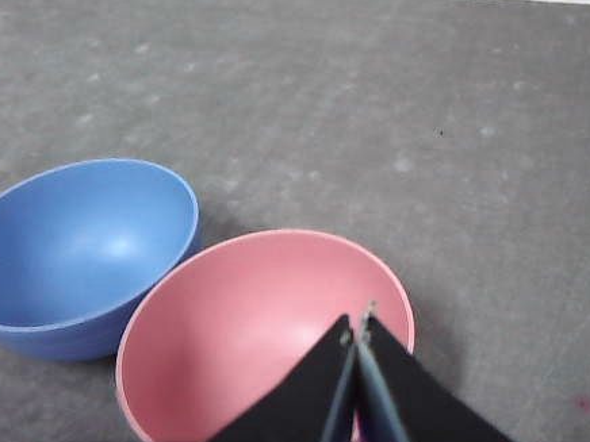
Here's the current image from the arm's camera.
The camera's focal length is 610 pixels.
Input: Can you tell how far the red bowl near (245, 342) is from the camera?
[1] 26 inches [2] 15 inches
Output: 2
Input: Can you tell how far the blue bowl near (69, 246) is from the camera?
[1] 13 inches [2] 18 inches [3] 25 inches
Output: 2
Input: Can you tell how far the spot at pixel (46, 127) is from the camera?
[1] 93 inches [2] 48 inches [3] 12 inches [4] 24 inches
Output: 4
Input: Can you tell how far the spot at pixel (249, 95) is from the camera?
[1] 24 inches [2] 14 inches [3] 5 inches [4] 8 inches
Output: 1
